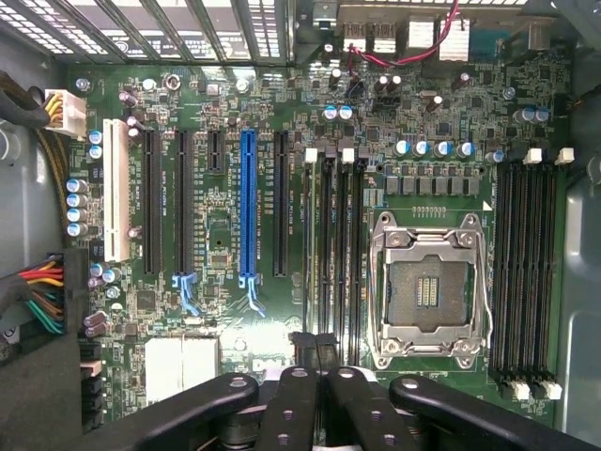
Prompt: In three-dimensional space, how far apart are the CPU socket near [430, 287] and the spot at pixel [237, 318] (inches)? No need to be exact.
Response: About 5 inches

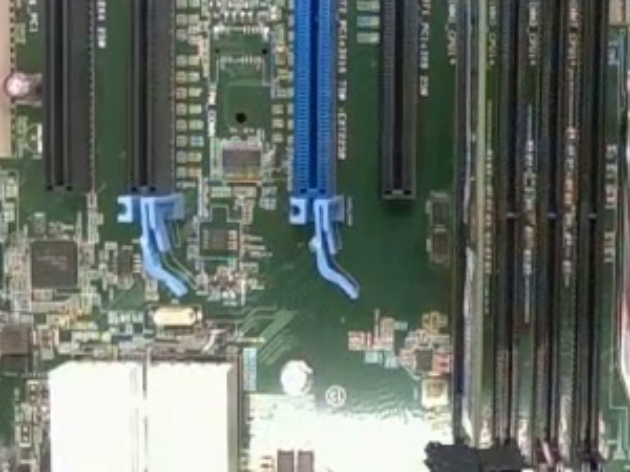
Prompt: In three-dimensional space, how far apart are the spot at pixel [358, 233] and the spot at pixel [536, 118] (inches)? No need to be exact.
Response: About 2 inches

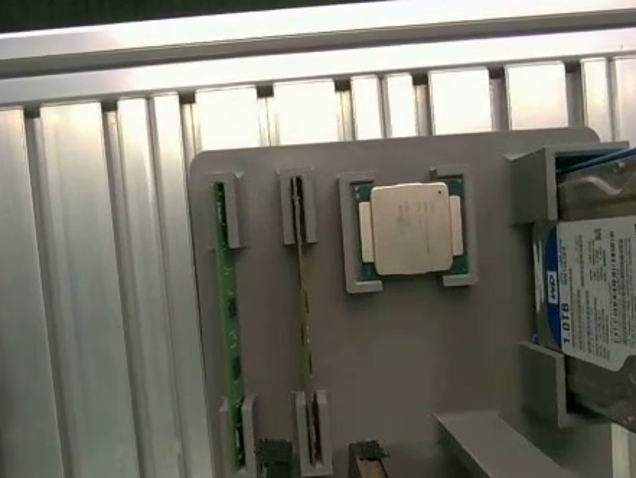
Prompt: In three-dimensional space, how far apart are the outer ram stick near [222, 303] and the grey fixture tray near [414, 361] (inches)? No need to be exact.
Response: About 4 inches

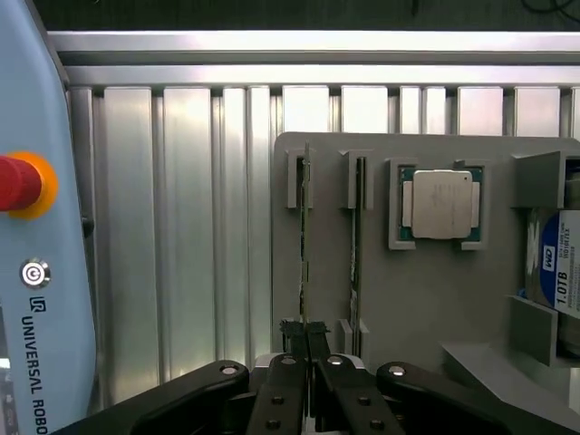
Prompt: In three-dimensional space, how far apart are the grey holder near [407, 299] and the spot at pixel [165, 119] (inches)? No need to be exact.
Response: About 8 inches

